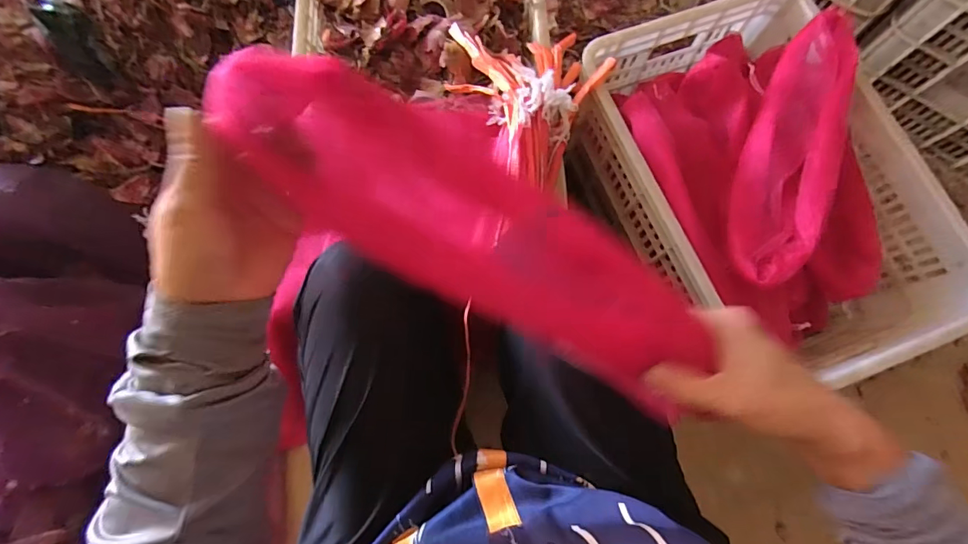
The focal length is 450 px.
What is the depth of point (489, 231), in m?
0.262
